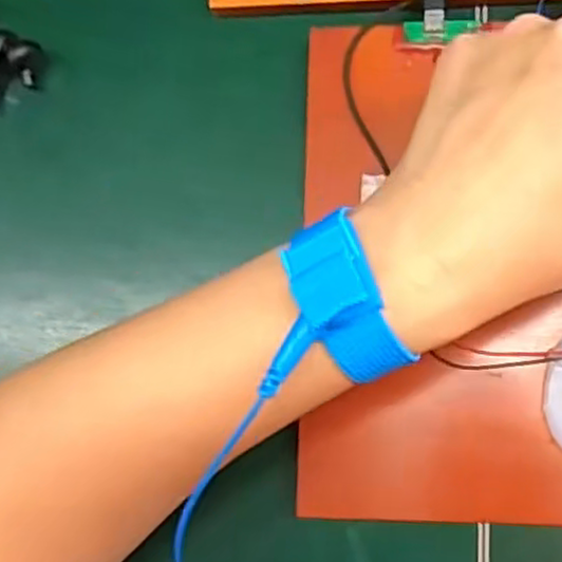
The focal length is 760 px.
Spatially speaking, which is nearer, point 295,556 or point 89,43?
point 295,556

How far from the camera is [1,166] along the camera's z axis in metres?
0.36

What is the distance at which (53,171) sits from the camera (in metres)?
0.36

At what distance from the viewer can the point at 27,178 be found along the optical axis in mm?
359

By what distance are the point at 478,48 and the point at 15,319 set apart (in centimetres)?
22.9

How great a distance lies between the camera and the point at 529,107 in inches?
8.14

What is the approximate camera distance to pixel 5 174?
14.22 inches

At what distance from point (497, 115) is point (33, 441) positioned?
0.579 ft

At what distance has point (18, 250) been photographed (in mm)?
352

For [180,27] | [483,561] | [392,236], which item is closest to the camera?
[392,236]

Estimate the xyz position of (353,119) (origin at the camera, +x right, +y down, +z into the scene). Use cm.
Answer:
(3.1, -6.6, 31.2)

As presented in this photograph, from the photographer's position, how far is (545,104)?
20.4cm

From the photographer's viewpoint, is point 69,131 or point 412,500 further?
point 69,131

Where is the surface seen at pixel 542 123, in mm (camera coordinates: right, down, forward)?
(73, -44, 204)

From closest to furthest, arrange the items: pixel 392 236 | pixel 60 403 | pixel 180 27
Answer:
pixel 392 236
pixel 60 403
pixel 180 27

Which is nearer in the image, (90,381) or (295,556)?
(90,381)

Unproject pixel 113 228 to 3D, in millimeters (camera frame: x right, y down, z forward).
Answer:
(-73, -23, 348)

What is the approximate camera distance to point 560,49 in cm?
20.4

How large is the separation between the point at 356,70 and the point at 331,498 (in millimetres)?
175

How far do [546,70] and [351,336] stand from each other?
93mm

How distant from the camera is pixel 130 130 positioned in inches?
13.92

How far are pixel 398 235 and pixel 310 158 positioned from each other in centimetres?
10.5

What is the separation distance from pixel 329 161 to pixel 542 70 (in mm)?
119
